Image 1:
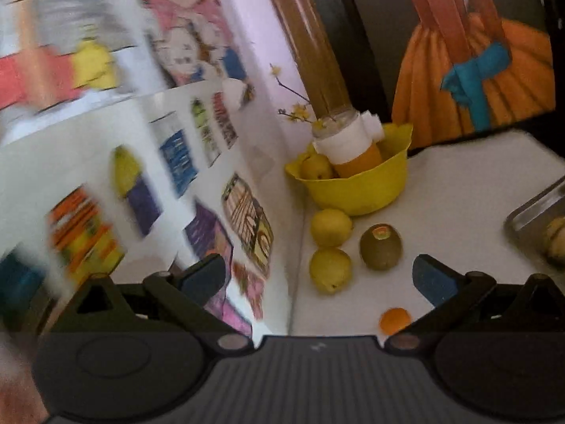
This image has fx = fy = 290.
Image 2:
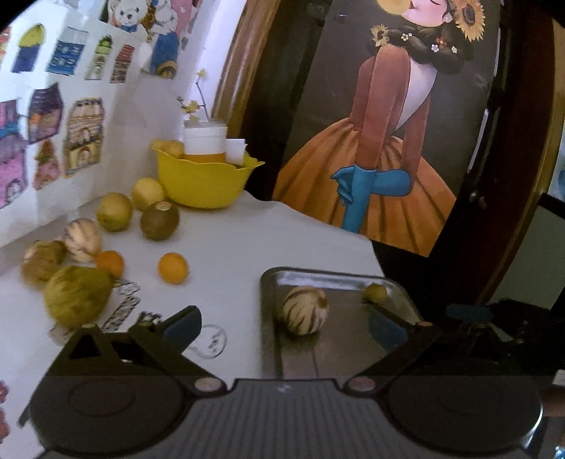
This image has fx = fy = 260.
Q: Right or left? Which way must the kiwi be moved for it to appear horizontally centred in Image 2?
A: right
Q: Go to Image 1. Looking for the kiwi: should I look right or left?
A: right
